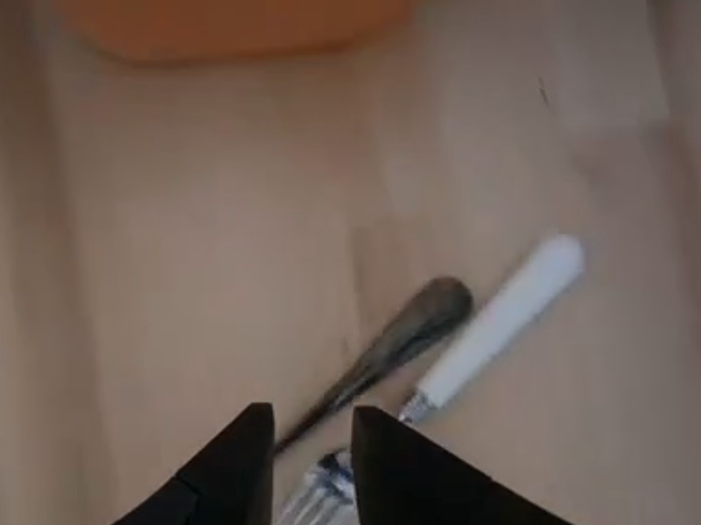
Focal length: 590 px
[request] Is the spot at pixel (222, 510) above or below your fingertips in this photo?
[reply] below
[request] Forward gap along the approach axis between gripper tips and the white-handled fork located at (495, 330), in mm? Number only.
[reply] 120
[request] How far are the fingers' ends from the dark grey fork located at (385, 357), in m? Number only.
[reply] 0.130
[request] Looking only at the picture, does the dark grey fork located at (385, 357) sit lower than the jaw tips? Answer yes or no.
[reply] no
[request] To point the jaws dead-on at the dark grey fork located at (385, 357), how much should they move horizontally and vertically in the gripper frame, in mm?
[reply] right 35 and down 33
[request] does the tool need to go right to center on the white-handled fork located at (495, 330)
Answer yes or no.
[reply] yes
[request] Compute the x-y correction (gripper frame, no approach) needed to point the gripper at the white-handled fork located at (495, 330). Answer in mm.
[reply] right 77 and down 21
